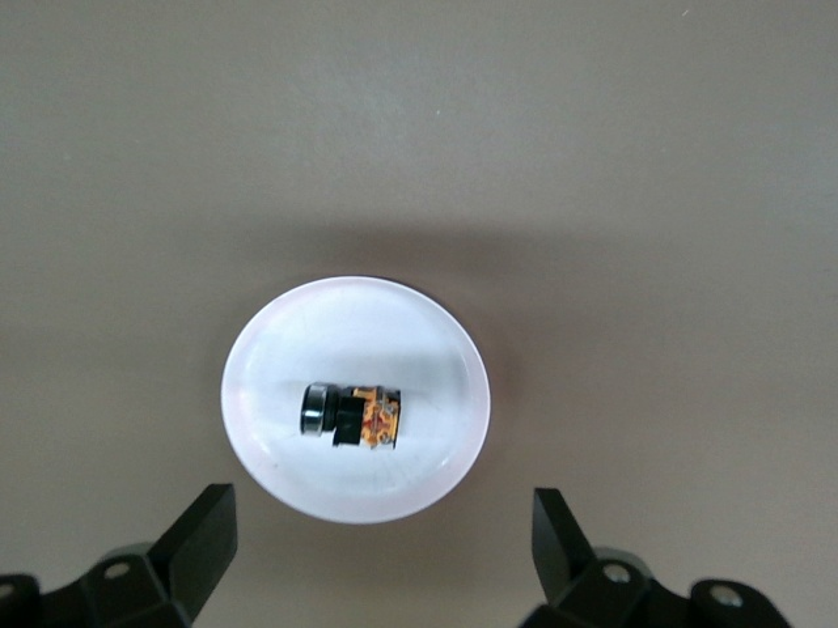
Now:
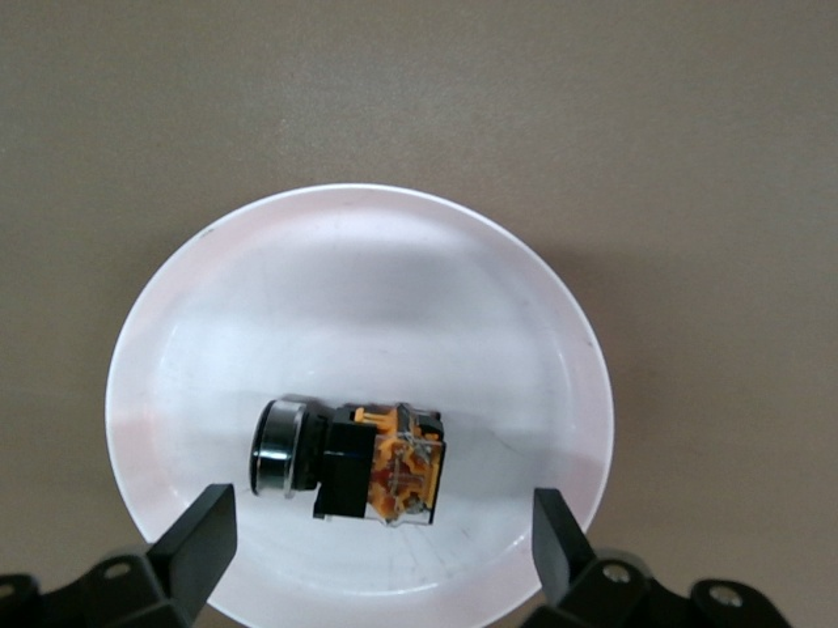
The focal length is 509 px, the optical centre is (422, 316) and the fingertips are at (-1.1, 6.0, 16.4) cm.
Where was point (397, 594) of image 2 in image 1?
[379, 493]
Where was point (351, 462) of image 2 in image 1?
[351, 417]
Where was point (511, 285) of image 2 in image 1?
[436, 323]
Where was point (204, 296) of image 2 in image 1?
[271, 329]
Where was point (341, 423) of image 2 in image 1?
[346, 396]
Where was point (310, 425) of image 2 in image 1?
[330, 398]
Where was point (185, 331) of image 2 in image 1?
[260, 349]
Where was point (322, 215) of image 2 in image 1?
[334, 288]
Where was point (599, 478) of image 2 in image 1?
[483, 428]
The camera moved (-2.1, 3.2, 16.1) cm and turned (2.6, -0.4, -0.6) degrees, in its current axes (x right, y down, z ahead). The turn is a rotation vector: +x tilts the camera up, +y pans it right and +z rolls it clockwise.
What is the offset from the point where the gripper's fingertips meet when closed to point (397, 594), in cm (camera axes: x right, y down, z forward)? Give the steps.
In image 1: (379, 493)
Lens distortion: small
With the camera's turn undone = (379, 493) rotated by (-2.6, 0.4, 0.6) degrees = (380, 519)
Shift in y = 519 − 594 = -75 px
Pixels from centre = 519 − 316 = 203 px
Depth = (focal length × move down − pixels from centre × move ahead) / shift = (509 × 3.2 − 203 × 16.1) / (-75) = (1628.8 − 3268.3) / (-75) = -1639.5 / (-75) = 21.9 cm
Right of the camera = (x − centre x) × depth / focal length = (397 − 422) × 21.9 / 509 = -1.1 cm
Down from the camera = (y − centre y) × depth / focal length = (594 − 316) × 21.9 / 509 = 12.0 cm
From the fingertips = (right, down, depth) − fingertips = (-1.1, 12.0, 21.9) − (-1.1, 6.0, 16.4) = (0.0, 6.0, 5.5) cm
If I closed now, would that point be between the fingertips? no
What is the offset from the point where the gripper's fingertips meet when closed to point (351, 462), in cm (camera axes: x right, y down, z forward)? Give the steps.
In image 1: (351, 417)
Lens distortion: small, but there's too little parallax to triangulate reliably
Estimated depth ≈ 17.4 cm
Right of the camera = (x − centre x) × depth / focal length = (351 − 422) × 17.4 / 509 = -2.4 cm
Down from the camera = (y − centre y) × depth / focal length = (462 − 316) × 17.4 / 509 = 5.0 cm
From the fingertips = (right, down, depth) − fingertips = (-2.4, 5.0, 17.4) − (-1.1, 6.0, 16.4) = (-1.3, -1.0, 1.0) cm
If I closed now, would that point be between the fingertips? maybe
